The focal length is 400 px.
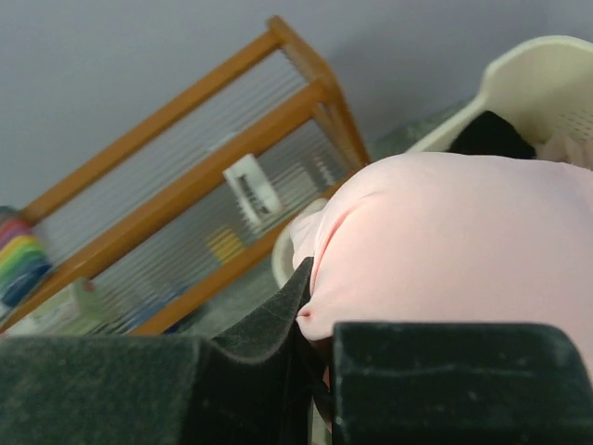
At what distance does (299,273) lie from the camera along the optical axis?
127mm

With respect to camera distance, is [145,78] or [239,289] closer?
[145,78]

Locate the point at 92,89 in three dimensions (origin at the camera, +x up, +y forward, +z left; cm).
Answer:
(15.2, 48.5, 23.2)

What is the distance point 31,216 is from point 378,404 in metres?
0.413

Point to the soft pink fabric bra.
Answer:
(488, 250)

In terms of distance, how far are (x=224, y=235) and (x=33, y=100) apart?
260mm

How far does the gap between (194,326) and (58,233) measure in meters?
0.302

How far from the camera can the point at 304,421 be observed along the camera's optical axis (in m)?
0.096

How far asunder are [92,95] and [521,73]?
47.6 cm

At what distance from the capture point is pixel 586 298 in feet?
0.259

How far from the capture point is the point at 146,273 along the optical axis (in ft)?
1.608

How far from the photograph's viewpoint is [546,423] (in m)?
0.027

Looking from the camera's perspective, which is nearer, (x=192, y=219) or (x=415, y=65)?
(x=192, y=219)

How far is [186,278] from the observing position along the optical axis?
1.525ft

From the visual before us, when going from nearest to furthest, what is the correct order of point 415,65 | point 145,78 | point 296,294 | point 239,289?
point 296,294, point 145,78, point 415,65, point 239,289

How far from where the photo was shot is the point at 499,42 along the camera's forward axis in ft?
1.769

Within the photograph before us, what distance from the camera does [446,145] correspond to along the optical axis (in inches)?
16.55

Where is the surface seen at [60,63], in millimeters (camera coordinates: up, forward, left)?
(169, 452, 248)
